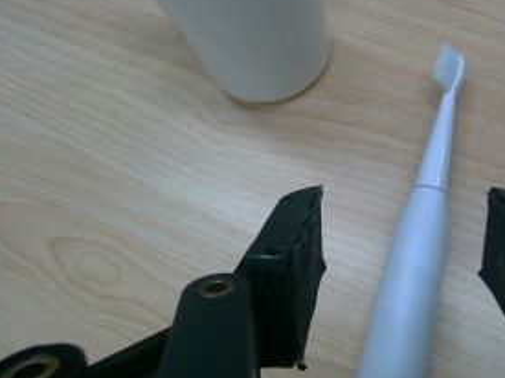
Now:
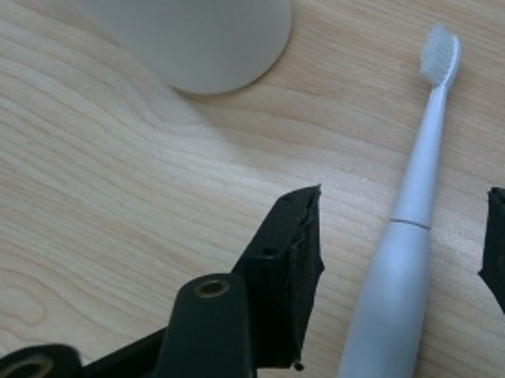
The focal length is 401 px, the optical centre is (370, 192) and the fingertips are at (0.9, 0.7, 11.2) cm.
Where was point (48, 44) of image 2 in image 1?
[133, 71]
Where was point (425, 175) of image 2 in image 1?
[441, 154]
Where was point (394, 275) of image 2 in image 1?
[416, 245]
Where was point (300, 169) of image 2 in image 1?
[336, 158]
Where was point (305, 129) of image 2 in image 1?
[340, 128]
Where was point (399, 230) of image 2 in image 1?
[422, 194]
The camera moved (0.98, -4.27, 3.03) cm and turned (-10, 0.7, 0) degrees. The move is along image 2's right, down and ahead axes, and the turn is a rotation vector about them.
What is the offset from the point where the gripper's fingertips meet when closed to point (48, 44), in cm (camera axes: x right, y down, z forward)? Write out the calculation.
Match in image 1: (133, 71)
Lens distortion: small
Without the rotation = (133, 71) rotated by (10, -0.7, 0) degrees = (109, -12)
Disparity in x = 109 − 48 = 61 px
Pixels from centre = 109 − 370 = -261 px
Depth = (focal length × move right − pixels from centre × move ahead) ÷ disparity = (401 × 0.98 − (-261) × 3.03) ÷ 61 = (392.98 − (-790.83)) ÷ 61 = 1183.81 ÷ 61 = 19.4 cm
Right of the camera ≈ -15.8 cm
Down from the camera ≈ -7.2 cm
From the fingertips = (right, down, depth) − fingertips = (-15.8, -7.2, 19.4) − (0.9, 0.7, 11.2) = (-16.7, -7.9, 8.2) cm
Between the fingers? no
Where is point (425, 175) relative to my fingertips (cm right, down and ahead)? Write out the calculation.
Match in image 1: (441, 154)
Lens distortion: small
Without the rotation = (441, 154) rotated by (10, -0.7, 0) degrees = (438, 82)
Disparity in y = 82 − 175 = -93 px
Pixels from centre = 82 − 192 = -110 px
Depth = (focal length × move down − pixels from centre × move ahead) ÷ disparity = (401 × (-4.27) − (-110) × 3.03) ÷ (-93) = (-1712.27 − (-333.3)) ÷ (-93) = -1378.97 ÷ (-93) = 14.8 cm
Right of the camera = (x − centre x) × depth ÷ focal length = (425 − 370) × 14.8 ÷ 401 = 2.0 cm
Down from the camera = (y − centre y) × depth ÷ focal length = (175 − 192) × 14.8 ÷ 401 = -0.6 cm
From the fingertips = (right, down, depth) − fingertips = (2.0, -0.6, 14.8) − (0.9, 0.7, 11.2) = (1.1, -1.3, 3.6) cm
Between the fingers? no
